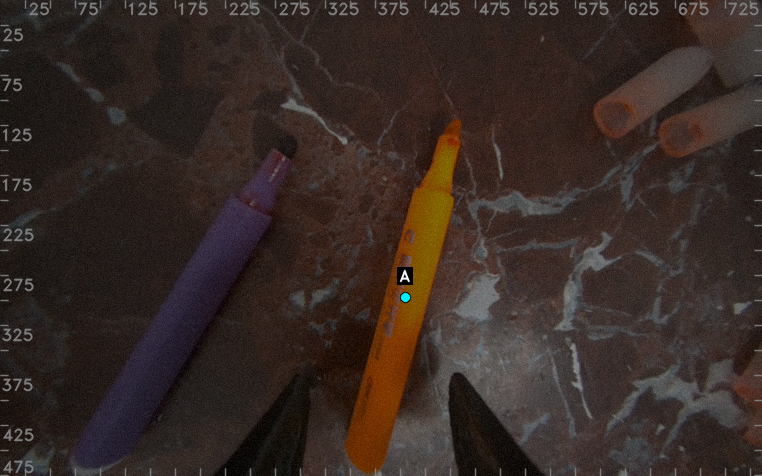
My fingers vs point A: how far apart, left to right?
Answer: Right 1.0 centimeters
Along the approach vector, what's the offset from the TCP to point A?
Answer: 1.3 centimeters
